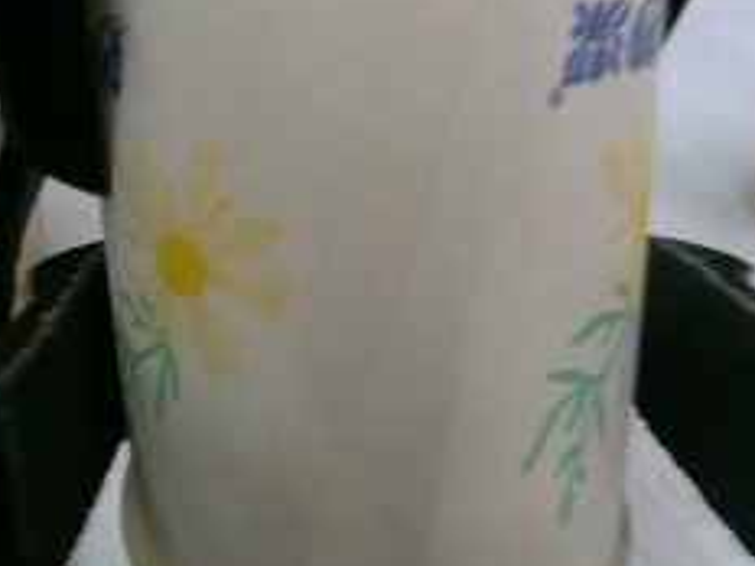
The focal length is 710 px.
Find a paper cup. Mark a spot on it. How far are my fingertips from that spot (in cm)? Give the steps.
Where the fingertips would meet: at (380, 362), depth ~ 11.2 cm
Paper cup: at (385, 105), depth ~ 6.8 cm
Ahead = object depth - fingertip depth = 6.8 - 11.2 = -4.4 cm
Right of the fingertips ~ -0.3 cm
Down from the fingertips ~ -2.7 cm
Total distance = sqrt(ahead**2 + right**2 + down**2) = sqrt((-4.4)**2 + (-0.3)**2 + (-2.7)**2) = 5.2 cm
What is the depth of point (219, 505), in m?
0.081
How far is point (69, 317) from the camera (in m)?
0.090
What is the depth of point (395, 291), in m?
0.066
